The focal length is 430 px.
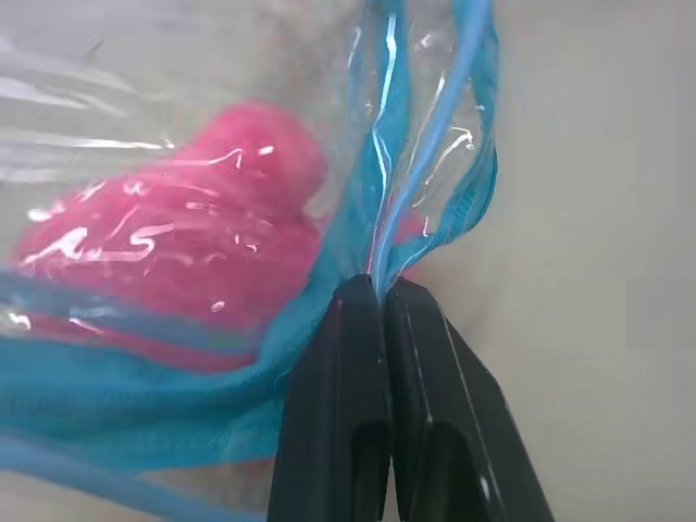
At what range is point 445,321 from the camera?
0.07m

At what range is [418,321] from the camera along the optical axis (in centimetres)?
7.3

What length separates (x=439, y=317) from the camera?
0.246 feet

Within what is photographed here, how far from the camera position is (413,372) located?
63mm

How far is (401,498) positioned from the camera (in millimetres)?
66

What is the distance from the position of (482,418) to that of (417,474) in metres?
0.01

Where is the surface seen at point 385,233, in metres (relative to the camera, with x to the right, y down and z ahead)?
(0.008, -0.007, 0.096)

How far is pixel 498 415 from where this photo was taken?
61 mm

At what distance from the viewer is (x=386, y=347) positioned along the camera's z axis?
75mm

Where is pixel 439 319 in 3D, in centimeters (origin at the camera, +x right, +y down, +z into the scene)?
(1.6, 1.0, 7.5)

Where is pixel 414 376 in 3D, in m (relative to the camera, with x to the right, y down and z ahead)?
(0.010, 0.017, 0.063)

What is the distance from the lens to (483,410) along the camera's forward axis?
0.06 meters

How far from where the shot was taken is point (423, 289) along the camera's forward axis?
85 millimetres
